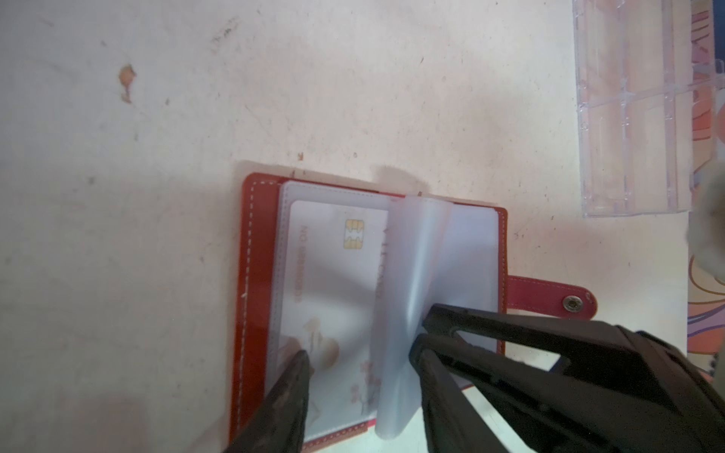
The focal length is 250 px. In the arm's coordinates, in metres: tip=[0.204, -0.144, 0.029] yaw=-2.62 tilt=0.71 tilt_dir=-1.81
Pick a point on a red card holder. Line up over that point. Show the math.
Red card holder: pixel (540, 296)
Where the gripper would land: (343, 351)
Gap right in the picture ≈ 0.134 m
Gap up in the picture ≈ 0.007 m
Picture right, in the arm's axes = (cos(yaw), sin(yaw)) = (cos(-2.62), sin(-2.62)) = (-0.867, -0.498)
Picture up, in the arm's axes = (-sin(yaw), cos(yaw)) = (0.498, -0.867)
Move = gap right × picture right + gap up × picture up = 0.134 × (-0.867, -0.498) + 0.007 × (0.498, -0.867) = (-0.113, -0.073) m
New position = tip + move = (0.204, -0.144) + (-0.113, -0.073) = (0.091, -0.217) m
Length of the move = √((-0.113)² + (-0.073)²) = 0.135 m
Lined up before moving (within 0.02 m)? 0.135 ≥ 0.02, so no
